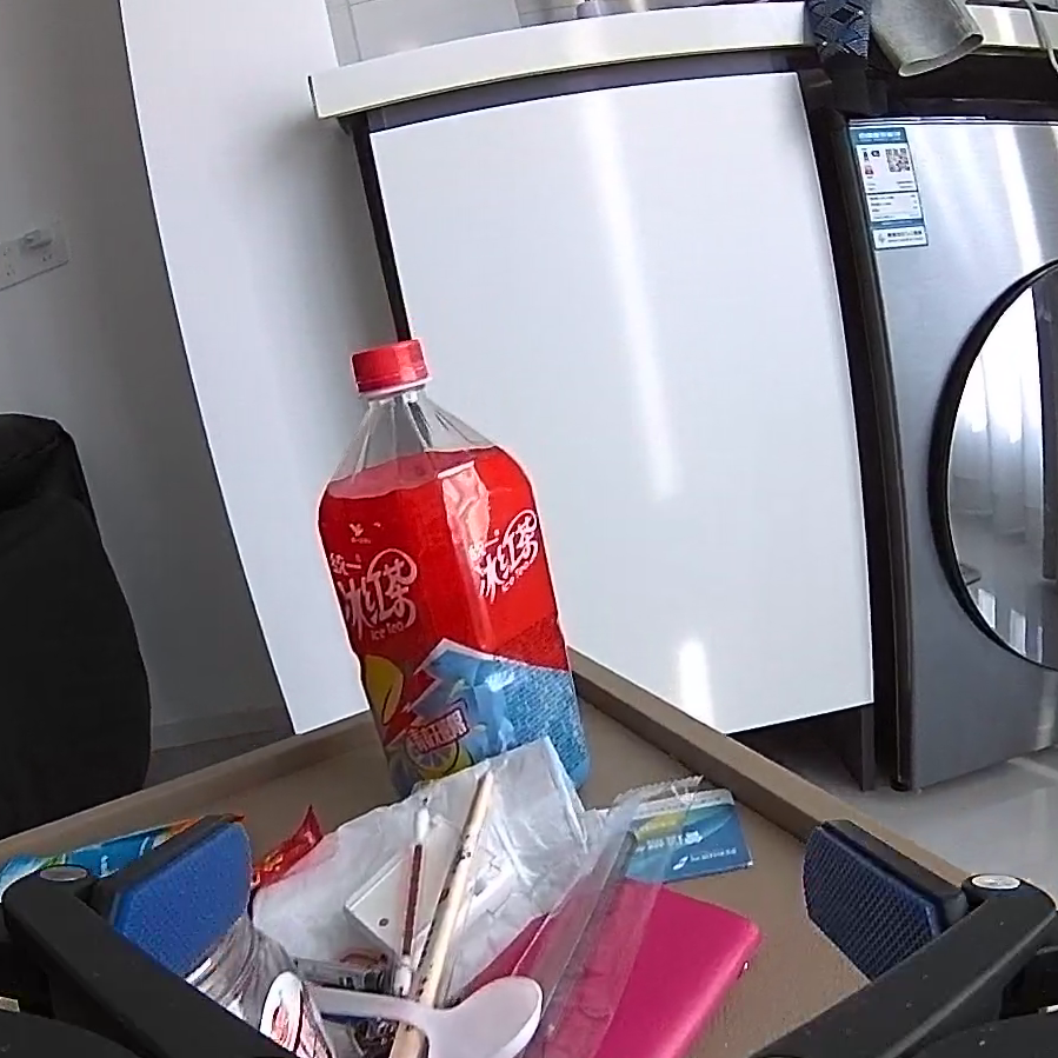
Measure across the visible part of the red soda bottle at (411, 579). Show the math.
Physical span: about 9.1 cm
Endpoints: (339, 596), (543, 550)
Apparent span = sqrt((543 - 339)^2 + (596 - 550)^2) = 209 px
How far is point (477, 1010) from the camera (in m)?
0.226
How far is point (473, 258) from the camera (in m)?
0.851
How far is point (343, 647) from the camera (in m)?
1.113
